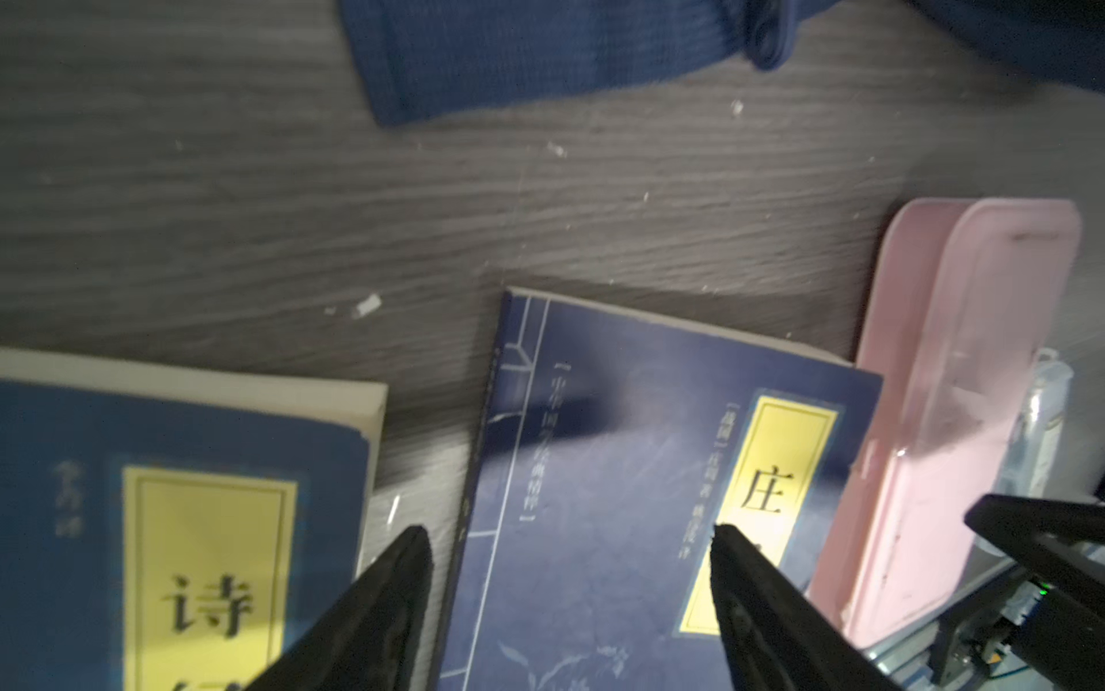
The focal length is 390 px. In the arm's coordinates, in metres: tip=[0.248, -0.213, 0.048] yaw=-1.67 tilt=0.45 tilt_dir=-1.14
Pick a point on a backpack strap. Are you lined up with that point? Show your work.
Backpack strap: pixel (538, 54)
Where the gripper would land: (536, 506)
Error right in the picture ≈ 0.004 m
Error up in the picture ≈ 0.110 m
Picture right, in the arm's axes = (cos(yaw), sin(yaw)) = (cos(-1.67), sin(-1.67)) = (-0.099, -0.995)
Picture up, in the arm's axes = (-sin(yaw), cos(yaw)) = (0.995, -0.099)
Move = error right · picture right + error up · picture up = 0.004 · (-0.099, -0.995) + 0.110 · (0.995, -0.099) = (0.109, -0.015) m
Target = tip + move = (0.248, -0.213) + (0.109, -0.015) = (0.357, -0.228) m
Length of the move = √(0.109² + (-0.015)²) = 0.110 m
Lined up (within 0.02 m)? 0.110 ≥ 0.02, so no
